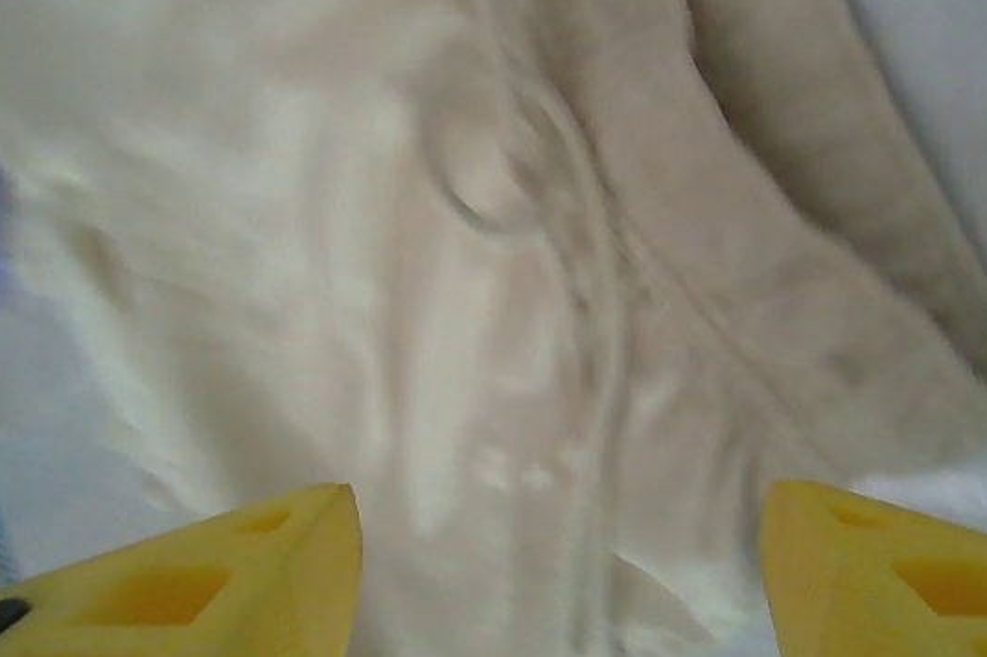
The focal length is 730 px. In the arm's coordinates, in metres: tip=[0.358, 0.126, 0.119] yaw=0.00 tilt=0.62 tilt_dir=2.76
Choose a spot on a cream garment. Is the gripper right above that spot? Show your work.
Cream garment: pixel (805, 100)
Spot straight below the gripper: (786, 307)
Error right in the image: about 0.002 m
Error up in the image: about 0.049 m
Image right, in the arm's axes = (cos(yaw), sin(yaw)) = (cos(0.00), sin(0.00)) = (1.000, 0.000)
Image up, in the arm's axes = (-sin(yaw), cos(yaw)) = (0.000, 1.000)
Move = error right * image right + error up * image up = 0.002 * (1.000, 0.000) + 0.049 * (0.000, 1.000) = (0.002, 0.049) m
Goal = tip + move = (0.358, 0.126) + (0.002, 0.049) = (0.360, 0.175) m
Distance to move = sqrt(0.002^2 + 0.049^2) = 0.049 m
Lined up (within 0.02 m)? 0.049 >= 0.02, so no
